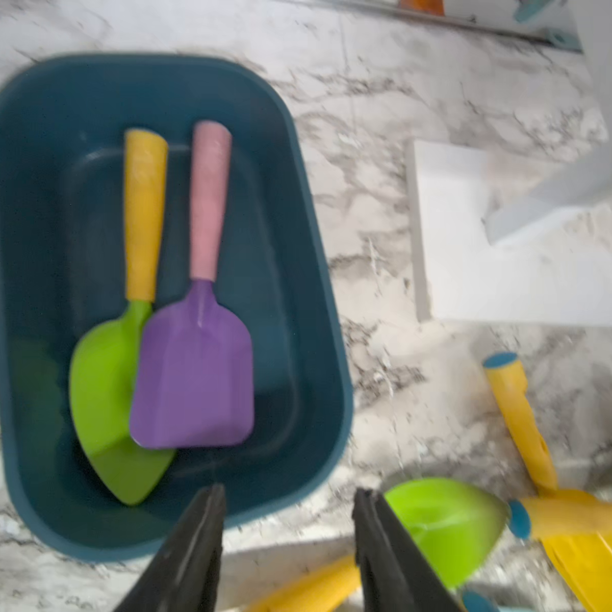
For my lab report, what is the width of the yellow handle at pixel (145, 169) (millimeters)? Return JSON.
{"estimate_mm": 23}
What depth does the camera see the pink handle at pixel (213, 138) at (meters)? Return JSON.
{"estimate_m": 0.23}
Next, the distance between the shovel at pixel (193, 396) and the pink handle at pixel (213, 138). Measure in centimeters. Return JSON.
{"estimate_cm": 16}
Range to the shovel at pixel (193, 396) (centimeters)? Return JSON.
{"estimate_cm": 20}
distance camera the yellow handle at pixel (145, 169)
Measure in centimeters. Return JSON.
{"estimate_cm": 21}
